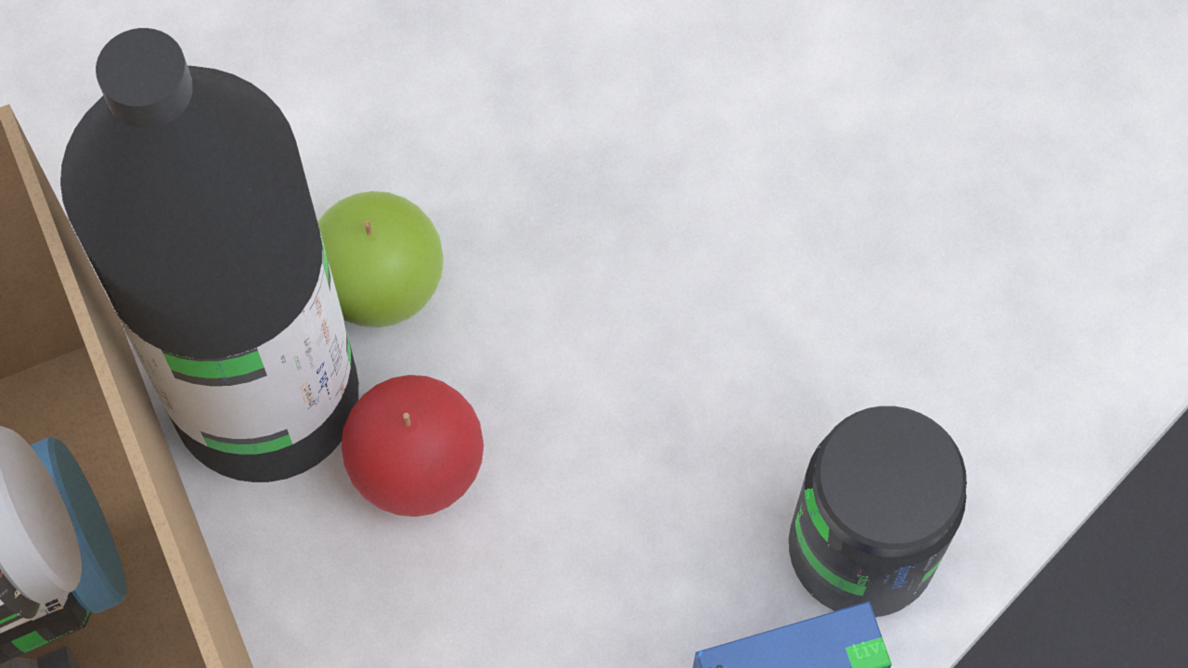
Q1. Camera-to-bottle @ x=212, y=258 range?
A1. 796 mm.

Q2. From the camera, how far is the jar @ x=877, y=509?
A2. 900 mm.

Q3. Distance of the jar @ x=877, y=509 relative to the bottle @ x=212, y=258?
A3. 291 mm.

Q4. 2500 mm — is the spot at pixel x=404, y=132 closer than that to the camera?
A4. Yes.

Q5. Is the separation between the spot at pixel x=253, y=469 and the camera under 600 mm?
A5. No.

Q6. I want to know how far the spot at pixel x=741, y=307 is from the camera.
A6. 1048 mm.

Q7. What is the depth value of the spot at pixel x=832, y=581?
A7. 951 mm.

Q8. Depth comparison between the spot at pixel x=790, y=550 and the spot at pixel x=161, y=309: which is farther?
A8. The spot at pixel x=790, y=550.

